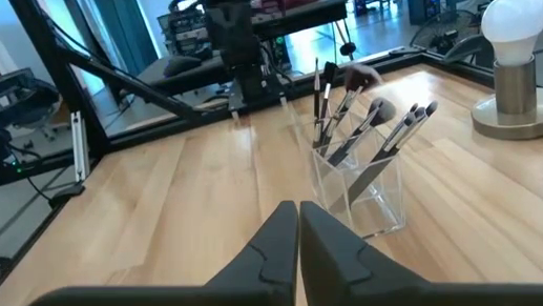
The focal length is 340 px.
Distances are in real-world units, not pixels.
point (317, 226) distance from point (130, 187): 0.535 m
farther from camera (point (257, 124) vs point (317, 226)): point (257, 124)
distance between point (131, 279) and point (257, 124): 0.380 m
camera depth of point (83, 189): 0.600 m
